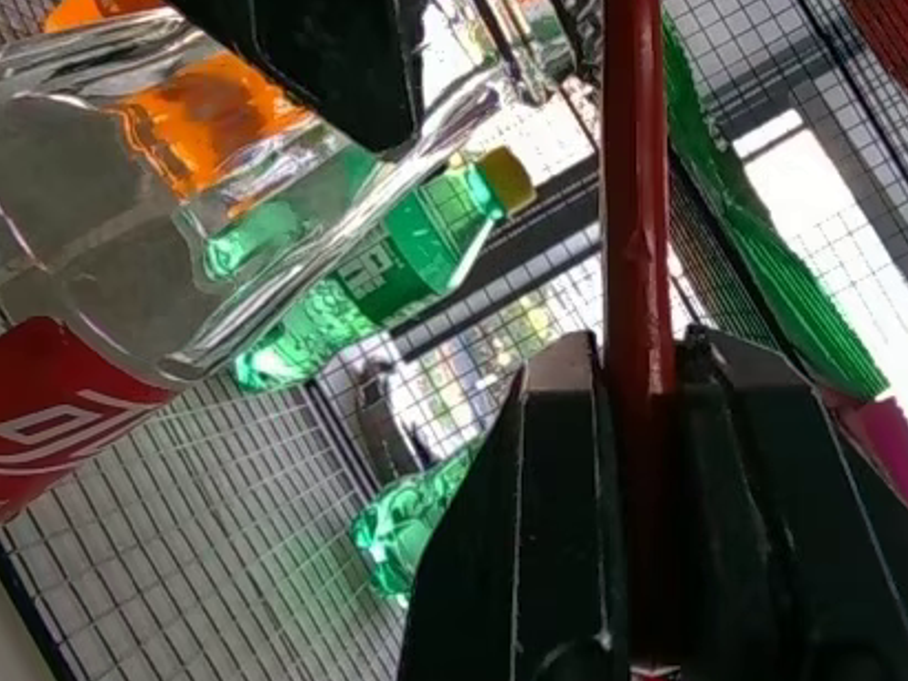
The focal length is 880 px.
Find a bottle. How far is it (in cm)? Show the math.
Position in the image: (412, 259)
Endpoints: (282, 385), (516, 157)
Size in pixels = √((516 - 282)² + (385 - 157)²) = 327 px
Actual size ≈ 14.8 cm
Distance from the camera = focal length × actual size / size in pixels = 880 × 14.8 / 327 = 39.8 cm
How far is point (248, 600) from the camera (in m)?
0.30
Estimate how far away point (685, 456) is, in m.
0.07
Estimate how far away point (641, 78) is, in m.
0.08
